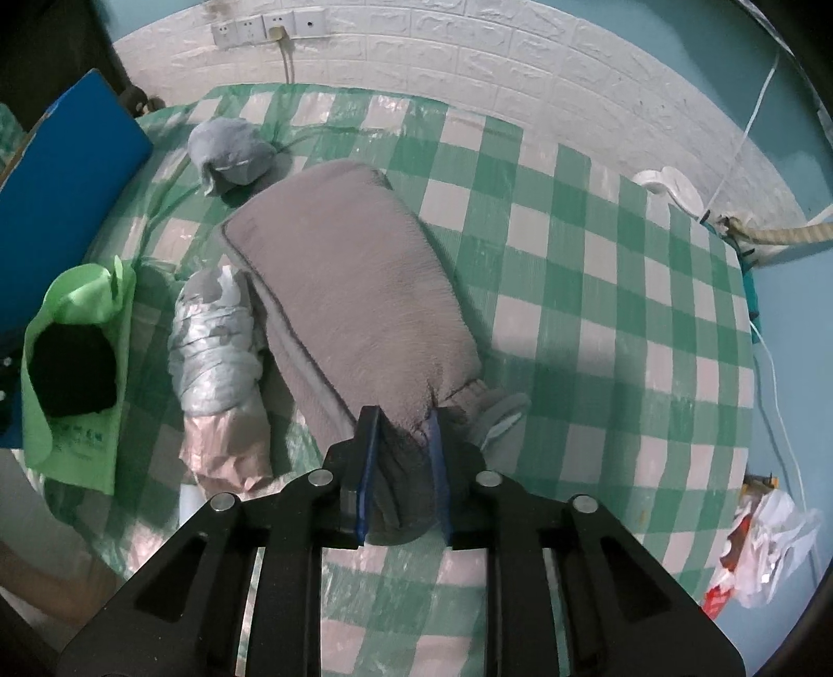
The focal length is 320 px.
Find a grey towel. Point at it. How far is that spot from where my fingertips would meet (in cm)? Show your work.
Where the fingertips would meet: at (406, 426), depth ≈ 12.9 cm
Grey towel: at (363, 323), depth ≈ 13.2 cm
Forward = object depth - fingertip depth = 13.2 - 12.9 = 0.3 cm
Right of the fingertips ≈ -1.8 cm
Down from the fingertips ≈ -4.2 cm
Distance = √(forward² + right² + down²) = √(0.3² + (-1.8)² + (-4.2)²) = 4.6 cm
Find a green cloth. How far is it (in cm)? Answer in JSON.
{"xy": [603, 304], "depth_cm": 18.9}
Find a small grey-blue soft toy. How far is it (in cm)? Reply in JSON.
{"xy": [227, 149], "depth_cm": 15.4}
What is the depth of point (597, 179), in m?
0.20
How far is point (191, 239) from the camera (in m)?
0.18
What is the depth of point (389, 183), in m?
0.20
